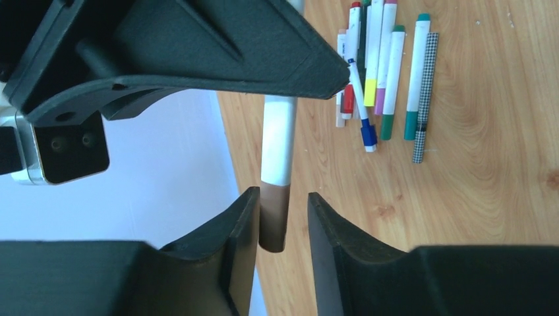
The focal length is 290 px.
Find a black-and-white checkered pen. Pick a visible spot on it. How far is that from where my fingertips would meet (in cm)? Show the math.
Where the fingertips would meet: pixel (283, 196), depth ≈ 14.9 cm
Black-and-white checkered pen: pixel (434, 35), depth ≈ 26.4 cm
Forward = object depth - fingertip depth = 26.4 - 14.9 = 11.5 cm
Right of the fingertips ≈ 14.1 cm
Down from the fingertips ≈ -13.6 cm
Straight-line distance = √(forward² + right² + down²) = √(11.5² + 14.1² + (-13.6)²) = 22.7 cm
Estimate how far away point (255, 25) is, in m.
0.094
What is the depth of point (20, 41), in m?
0.105
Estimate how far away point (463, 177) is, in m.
0.272
